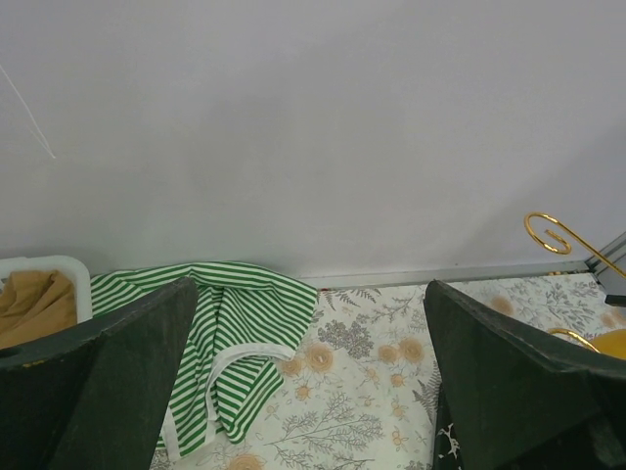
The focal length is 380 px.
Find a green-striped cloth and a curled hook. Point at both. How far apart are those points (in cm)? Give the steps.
Green-striped cloth: at (252, 312), depth: about 54.8 cm
Curled hook: at (565, 250), depth: about 75.0 cm
Difference across the image: about 59.5 cm
Depth difference = 75.0 - 54.8 = 20.2 cm
Distance = sqrt(difference across the image^2 + depth difference^2) = sqrt(59.5^2 + 20.2^2) = 62.8 cm
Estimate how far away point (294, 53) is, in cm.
32.9
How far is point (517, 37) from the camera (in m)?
0.362
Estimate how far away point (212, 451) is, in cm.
43.7
